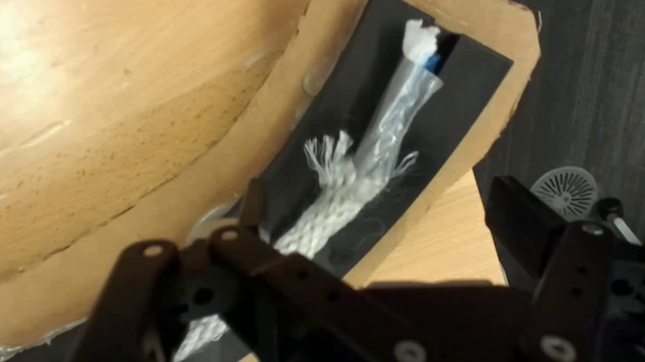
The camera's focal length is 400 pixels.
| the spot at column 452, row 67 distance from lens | 18 centimetres |
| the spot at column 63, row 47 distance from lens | 25 centimetres |
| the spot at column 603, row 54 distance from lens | 116 centimetres |
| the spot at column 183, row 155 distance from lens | 27 centimetres |
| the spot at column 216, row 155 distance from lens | 22 centimetres |
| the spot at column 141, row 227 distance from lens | 23 centimetres |
